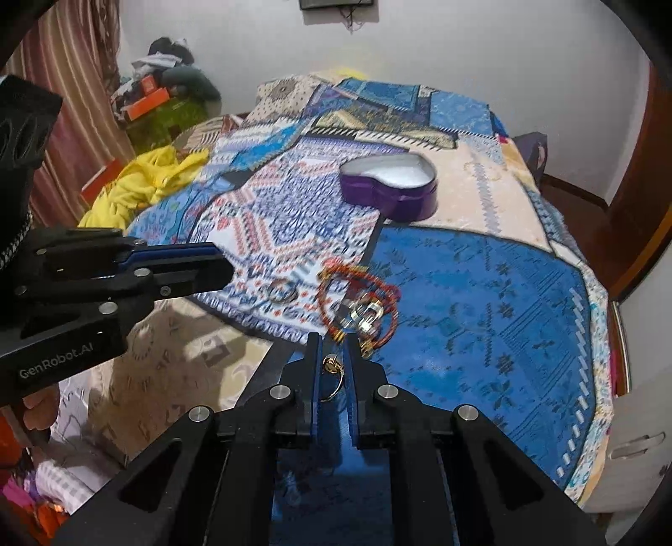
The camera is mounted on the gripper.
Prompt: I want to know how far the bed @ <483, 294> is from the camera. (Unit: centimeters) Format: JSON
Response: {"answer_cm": 15.4}

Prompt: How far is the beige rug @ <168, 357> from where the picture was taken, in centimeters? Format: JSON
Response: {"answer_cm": 14.3}

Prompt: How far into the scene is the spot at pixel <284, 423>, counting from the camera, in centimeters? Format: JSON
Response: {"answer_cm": 6.8}

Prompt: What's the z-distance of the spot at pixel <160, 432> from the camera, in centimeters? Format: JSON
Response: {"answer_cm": 11.3}

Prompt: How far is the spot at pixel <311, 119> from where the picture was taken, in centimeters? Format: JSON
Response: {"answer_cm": 40.4}

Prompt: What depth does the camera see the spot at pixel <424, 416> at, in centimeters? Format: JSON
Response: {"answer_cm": 6.6}

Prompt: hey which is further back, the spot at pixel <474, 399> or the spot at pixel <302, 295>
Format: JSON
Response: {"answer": "spot at pixel <302, 295>"}

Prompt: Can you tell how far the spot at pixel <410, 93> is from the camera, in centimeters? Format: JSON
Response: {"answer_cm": 68.5}

